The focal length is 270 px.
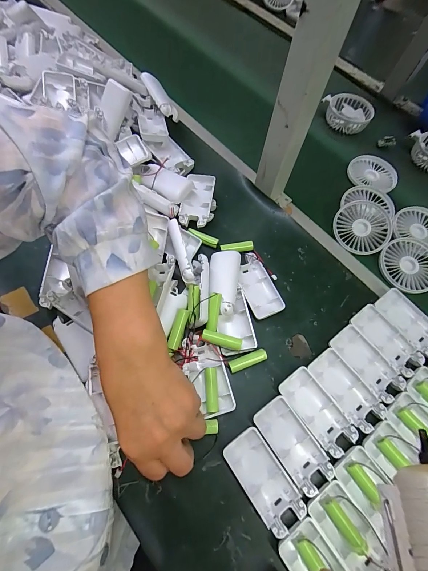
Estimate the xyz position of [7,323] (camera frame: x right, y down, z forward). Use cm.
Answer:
(-14.1, 2.6, 18.5)

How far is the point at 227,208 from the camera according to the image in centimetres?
45.1

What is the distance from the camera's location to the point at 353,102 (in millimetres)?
575

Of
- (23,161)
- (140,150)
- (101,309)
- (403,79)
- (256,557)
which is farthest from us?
(403,79)

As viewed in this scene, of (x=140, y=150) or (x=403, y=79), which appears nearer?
(x=140, y=150)

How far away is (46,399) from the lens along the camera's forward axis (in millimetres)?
222

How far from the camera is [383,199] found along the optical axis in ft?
1.543

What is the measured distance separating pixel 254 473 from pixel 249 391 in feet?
0.277

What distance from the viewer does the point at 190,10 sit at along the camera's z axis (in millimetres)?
736

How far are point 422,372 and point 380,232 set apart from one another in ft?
0.714

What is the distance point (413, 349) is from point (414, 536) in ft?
0.864

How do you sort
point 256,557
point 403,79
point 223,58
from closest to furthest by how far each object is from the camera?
1. point 256,557
2. point 403,79
3. point 223,58

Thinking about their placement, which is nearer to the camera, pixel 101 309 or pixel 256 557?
pixel 101 309

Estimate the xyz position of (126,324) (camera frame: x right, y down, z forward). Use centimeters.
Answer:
(-7.6, 3.5, 23.7)

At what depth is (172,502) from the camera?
0.287 m

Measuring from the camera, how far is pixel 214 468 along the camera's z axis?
0.299 meters

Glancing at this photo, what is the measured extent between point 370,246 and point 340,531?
0.368 metres

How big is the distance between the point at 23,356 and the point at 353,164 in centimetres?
58.6

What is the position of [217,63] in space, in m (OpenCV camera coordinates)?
(0.010, -0.643, 0.787)

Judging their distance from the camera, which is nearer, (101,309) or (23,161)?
(23,161)

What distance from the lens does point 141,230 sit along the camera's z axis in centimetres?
25.7

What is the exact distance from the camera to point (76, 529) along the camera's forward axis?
0.678ft

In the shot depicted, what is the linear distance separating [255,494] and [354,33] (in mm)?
1560
